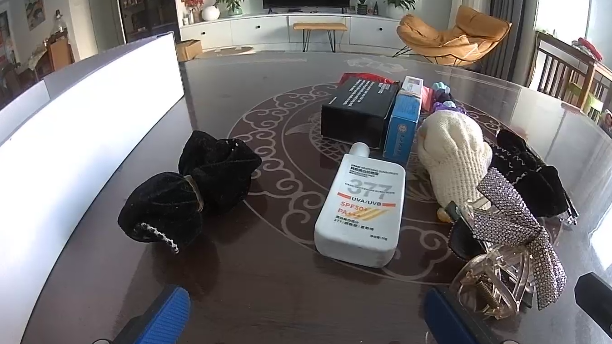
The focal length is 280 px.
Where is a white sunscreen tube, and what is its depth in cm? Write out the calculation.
Pixel: (360, 208)
Edge pixels: (328, 193), (400, 223)
Size in pixels = √((400 − 328)² + (223 − 193)²) = 78 px
True size ≈ 4.7 cm
Depth = focal length × true size / size in pixels = 280 × 4.7 / 78 = 16.9 cm
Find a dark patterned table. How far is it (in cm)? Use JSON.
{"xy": [294, 328], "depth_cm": 12.6}
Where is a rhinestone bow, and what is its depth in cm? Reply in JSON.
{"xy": [523, 231], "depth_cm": 10.5}
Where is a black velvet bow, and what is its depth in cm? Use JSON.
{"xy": [189, 192], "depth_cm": 15.3}
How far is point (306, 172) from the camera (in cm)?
21.8
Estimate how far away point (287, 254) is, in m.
0.158
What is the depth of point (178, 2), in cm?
231.8
